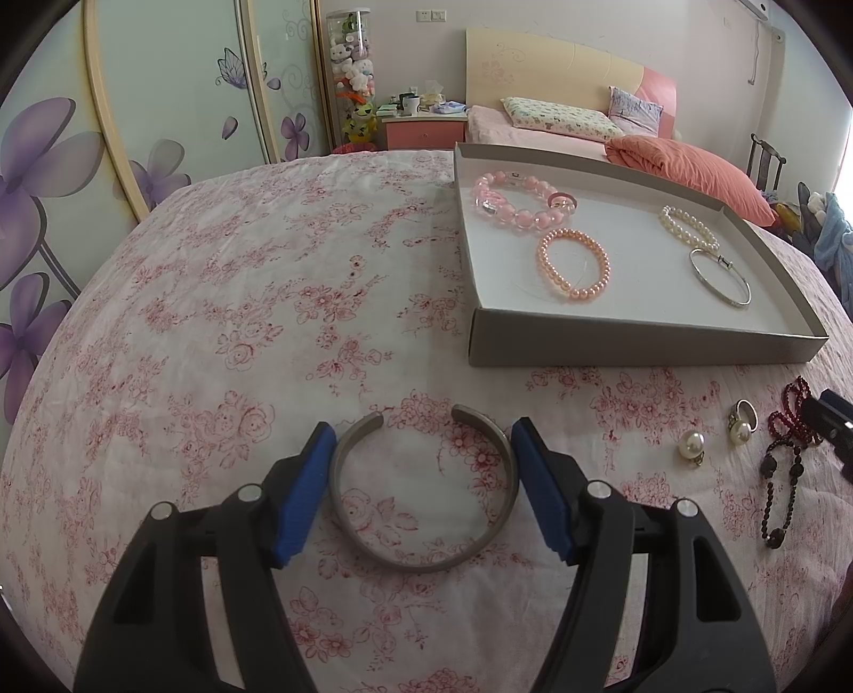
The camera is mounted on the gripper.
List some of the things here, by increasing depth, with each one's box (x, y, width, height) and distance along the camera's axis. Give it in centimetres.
1. pearl earring: [678, 430, 27, 36]; 10.5 cm
2. gray shallow box: [454, 144, 374, 222]; 16.3 cm
3. peach pearl bracelet: [537, 228, 74, 72]; 16.7 cm
4. pink bead bracelet: [473, 171, 104, 59]; 21.2 cm
5. pink nightstand: [381, 112, 87, 38]; 152.0 cm

